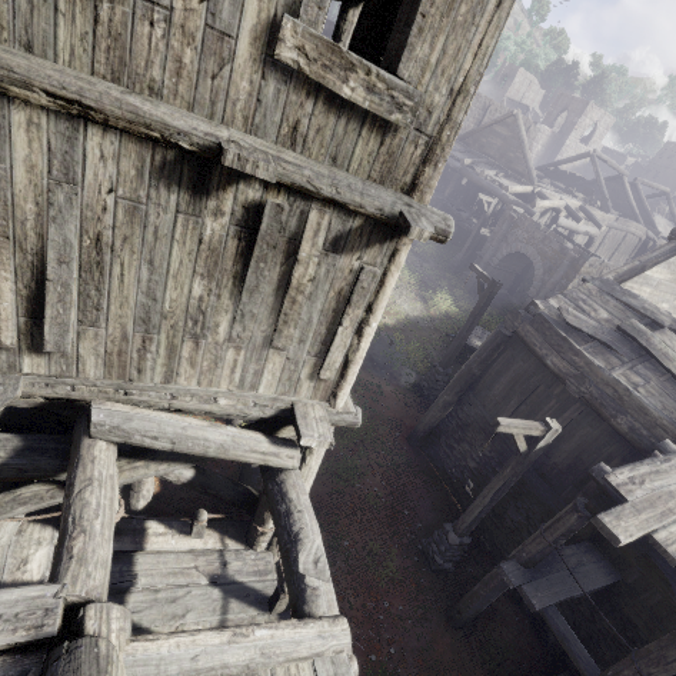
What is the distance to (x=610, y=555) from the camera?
8.92m

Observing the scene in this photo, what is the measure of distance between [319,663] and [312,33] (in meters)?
5.30

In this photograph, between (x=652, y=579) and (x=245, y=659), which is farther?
(x=652, y=579)

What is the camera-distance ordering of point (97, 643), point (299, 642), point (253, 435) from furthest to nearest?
point (253, 435), point (299, 642), point (97, 643)

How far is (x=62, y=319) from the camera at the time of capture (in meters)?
4.41

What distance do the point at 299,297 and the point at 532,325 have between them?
8.26 meters

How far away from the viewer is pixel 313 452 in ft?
21.5

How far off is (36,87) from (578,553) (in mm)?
10900

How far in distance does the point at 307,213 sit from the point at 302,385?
2220 millimetres

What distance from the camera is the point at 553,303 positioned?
11.7 meters

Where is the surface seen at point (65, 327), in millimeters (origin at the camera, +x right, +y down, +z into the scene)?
(-2578, -73, 4449)

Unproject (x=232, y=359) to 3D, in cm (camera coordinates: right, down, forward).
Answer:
(-123, 27, 537)

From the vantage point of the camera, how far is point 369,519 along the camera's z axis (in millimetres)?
11068

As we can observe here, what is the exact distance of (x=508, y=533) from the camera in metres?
11.0

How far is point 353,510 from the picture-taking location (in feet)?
36.6

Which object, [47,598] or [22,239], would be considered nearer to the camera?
[47,598]

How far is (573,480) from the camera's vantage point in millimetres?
9893

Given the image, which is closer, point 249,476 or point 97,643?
point 97,643

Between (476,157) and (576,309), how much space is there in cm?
2424

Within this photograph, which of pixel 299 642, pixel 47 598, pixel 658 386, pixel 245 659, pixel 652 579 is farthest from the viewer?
pixel 658 386

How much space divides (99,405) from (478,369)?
32.8 feet

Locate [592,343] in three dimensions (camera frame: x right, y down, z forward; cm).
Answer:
(588, 16, 1040)

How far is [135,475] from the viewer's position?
5.82m
